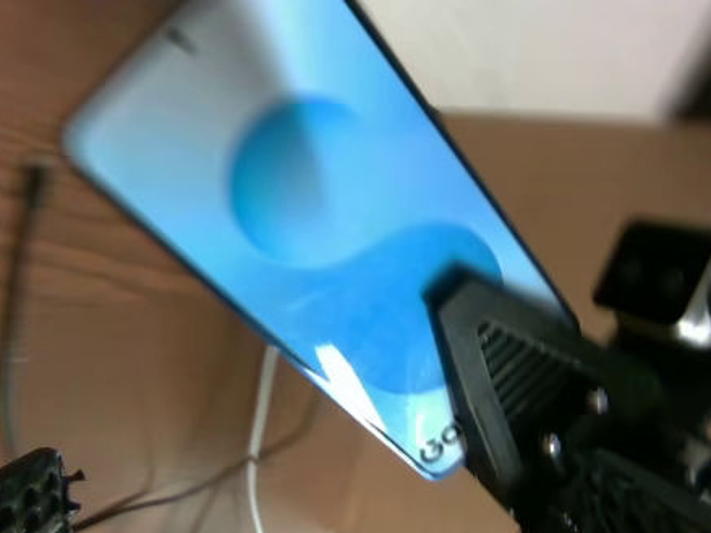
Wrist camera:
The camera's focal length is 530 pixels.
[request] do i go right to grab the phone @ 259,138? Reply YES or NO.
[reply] NO
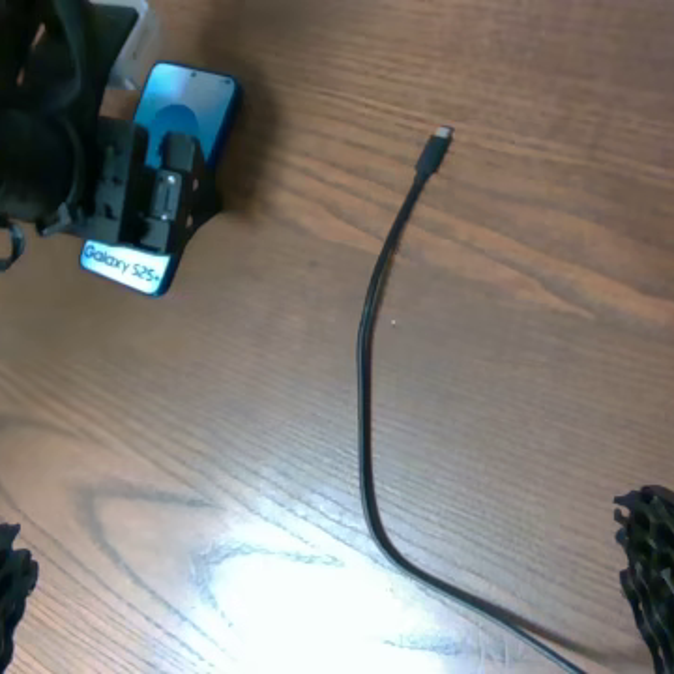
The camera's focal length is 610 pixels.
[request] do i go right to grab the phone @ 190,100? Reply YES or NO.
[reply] NO
